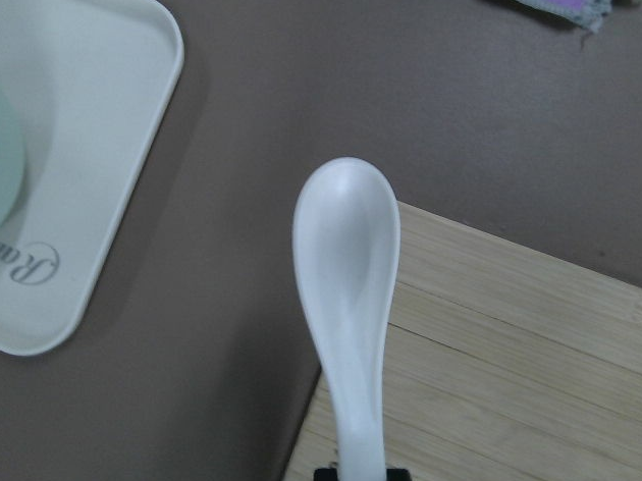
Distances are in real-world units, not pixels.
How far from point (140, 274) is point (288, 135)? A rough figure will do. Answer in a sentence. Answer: The distance of point (288, 135) from point (140, 274) is about 117 mm.
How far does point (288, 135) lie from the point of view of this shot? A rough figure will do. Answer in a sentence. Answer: Measured from the camera, point (288, 135) is 272 mm away.
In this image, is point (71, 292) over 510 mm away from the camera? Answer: no
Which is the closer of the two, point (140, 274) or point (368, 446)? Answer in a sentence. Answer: The nearer to the camera, of point (140, 274) and point (368, 446), is point (368, 446).
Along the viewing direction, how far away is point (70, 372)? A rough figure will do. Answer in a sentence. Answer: Point (70, 372) sits 269 mm from the camera.
